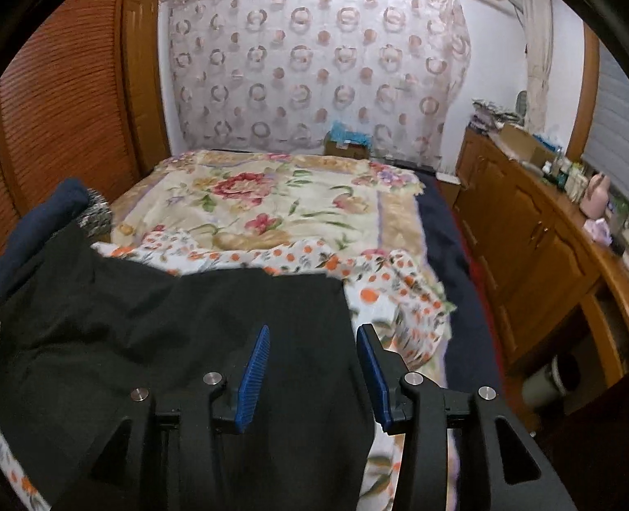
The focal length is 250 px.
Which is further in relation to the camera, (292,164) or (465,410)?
(292,164)

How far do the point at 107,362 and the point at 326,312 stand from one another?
241 millimetres

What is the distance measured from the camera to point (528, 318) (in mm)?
829

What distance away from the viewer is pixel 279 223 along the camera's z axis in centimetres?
80.6

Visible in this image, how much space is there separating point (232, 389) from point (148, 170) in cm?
143.8

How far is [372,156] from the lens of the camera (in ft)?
5.471

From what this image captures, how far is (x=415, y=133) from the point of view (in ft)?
5.192

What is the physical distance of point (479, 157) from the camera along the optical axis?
1.333 m

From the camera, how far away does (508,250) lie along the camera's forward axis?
41.28 inches

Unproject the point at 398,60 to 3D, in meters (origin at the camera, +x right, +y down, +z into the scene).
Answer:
(0.555, -1.294, 1.274)

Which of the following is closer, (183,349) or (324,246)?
(183,349)

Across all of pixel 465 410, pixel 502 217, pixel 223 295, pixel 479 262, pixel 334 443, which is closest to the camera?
pixel 465 410

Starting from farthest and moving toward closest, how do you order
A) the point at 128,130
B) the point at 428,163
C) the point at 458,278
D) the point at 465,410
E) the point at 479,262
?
the point at 428,163, the point at 479,262, the point at 128,130, the point at 458,278, the point at 465,410

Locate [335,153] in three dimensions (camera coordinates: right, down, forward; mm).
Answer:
(138, -670, 1596)

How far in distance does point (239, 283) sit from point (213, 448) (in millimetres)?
213

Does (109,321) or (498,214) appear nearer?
(109,321)

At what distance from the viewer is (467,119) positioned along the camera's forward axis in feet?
4.699

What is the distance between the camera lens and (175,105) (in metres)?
1.615

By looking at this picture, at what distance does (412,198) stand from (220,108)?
5.154 feet

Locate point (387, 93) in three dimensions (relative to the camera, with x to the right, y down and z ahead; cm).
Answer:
(49.1, -110.6, 145.4)

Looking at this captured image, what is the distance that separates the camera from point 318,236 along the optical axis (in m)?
0.766

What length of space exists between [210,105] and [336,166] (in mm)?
1267

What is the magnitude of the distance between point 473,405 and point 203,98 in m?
2.179
